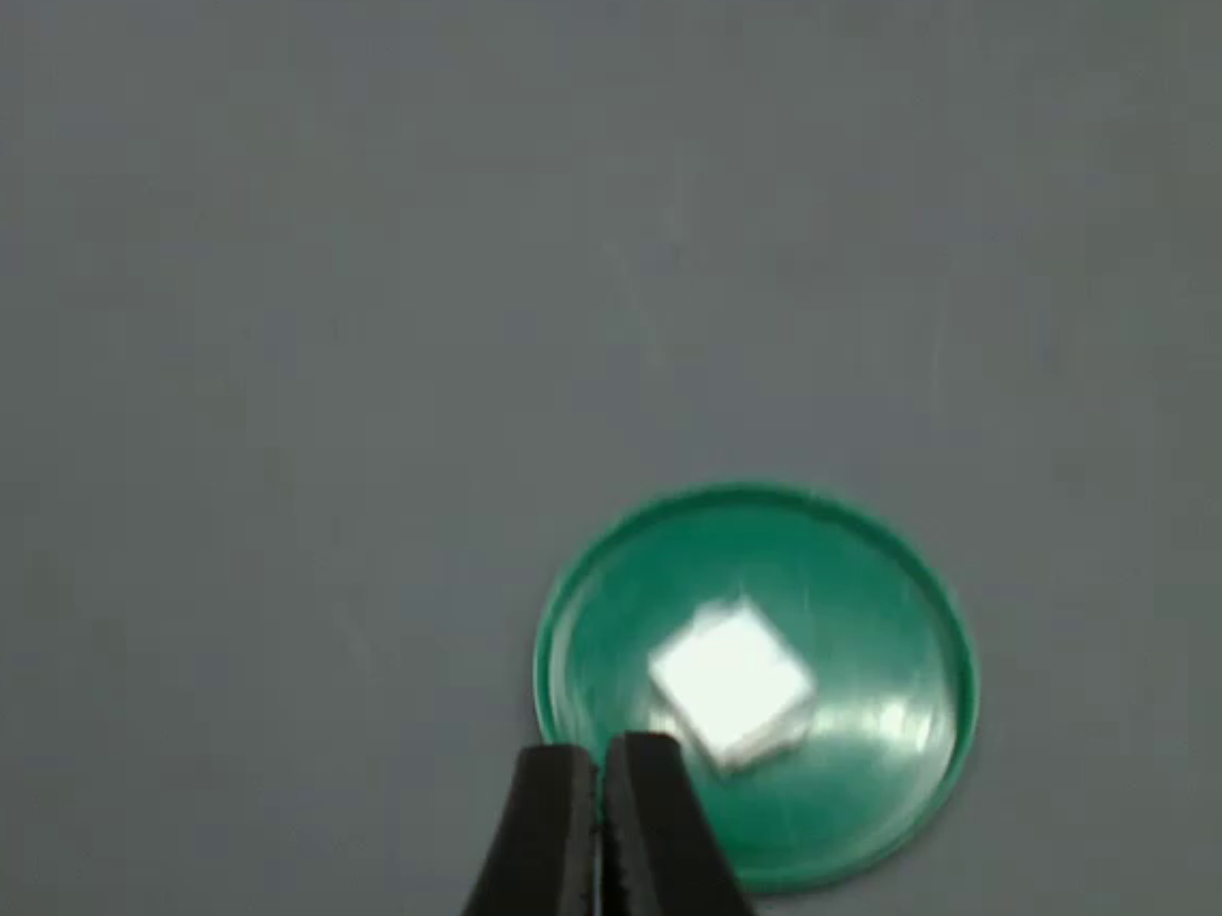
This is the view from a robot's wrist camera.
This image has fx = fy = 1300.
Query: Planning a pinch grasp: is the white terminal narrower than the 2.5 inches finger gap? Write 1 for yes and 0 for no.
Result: 1
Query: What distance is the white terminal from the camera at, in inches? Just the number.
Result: 10.1
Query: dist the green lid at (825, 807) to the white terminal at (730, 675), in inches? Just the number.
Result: 1.2
